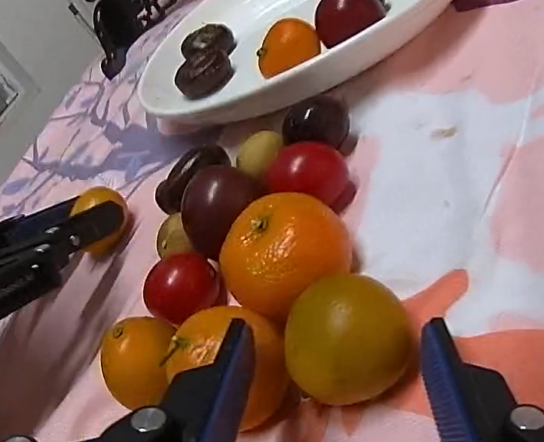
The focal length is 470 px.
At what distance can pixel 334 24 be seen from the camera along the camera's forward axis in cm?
22.3

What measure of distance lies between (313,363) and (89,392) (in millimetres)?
138

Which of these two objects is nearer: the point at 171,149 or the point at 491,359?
the point at 491,359

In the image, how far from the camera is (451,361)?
9.4cm

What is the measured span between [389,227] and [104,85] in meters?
0.509

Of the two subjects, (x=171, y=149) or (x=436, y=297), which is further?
(x=171, y=149)

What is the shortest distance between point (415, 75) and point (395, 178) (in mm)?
68

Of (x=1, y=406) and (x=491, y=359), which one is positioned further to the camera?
(x=1, y=406)

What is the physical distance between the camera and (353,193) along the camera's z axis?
7.37 inches

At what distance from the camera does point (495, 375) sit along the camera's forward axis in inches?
3.45

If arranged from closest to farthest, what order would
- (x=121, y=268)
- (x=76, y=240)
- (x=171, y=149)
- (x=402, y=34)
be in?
(x=402, y=34), (x=76, y=240), (x=121, y=268), (x=171, y=149)

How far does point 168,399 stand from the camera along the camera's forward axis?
0.092 meters

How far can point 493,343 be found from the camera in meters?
0.116

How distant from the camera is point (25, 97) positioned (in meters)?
1.302

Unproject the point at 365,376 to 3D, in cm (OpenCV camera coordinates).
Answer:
(2.3, 4.0, 11.3)

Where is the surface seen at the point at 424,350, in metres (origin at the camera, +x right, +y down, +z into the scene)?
(0.038, 0.033, 0.110)

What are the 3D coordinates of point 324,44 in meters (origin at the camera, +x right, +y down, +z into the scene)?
(0.026, -0.095, 0.234)

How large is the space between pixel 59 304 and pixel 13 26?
1.346 meters

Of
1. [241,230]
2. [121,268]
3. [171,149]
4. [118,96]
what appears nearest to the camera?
[241,230]

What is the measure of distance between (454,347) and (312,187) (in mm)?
91

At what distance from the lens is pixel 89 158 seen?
40.0cm

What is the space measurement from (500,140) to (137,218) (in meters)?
0.206

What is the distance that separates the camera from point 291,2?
1.158ft
